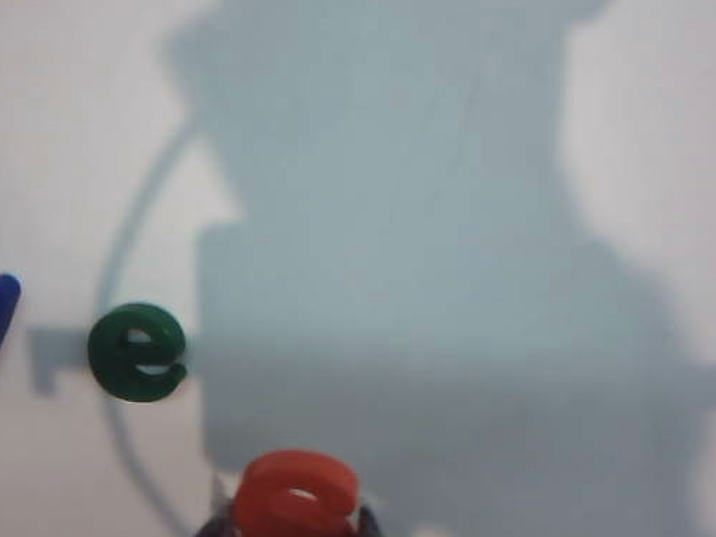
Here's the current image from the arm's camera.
What distance is the point at (583, 384) from the camera at?
The point at (583, 384) sits about 15.0cm away.

What's the camera's distance to the point at (246, 435)?
Depth: 16.1cm.

Estimate the true distance between the point at (489, 144) and the point at (583, 384).
6.0cm or so.

How far from the point at (479, 327) is the point at (624, 165)?
Best guess: 4.7cm.

what's the gap in depth from the point at (489, 144) to the point at (24, 380)
Roughly 2.4cm farther from the camera.

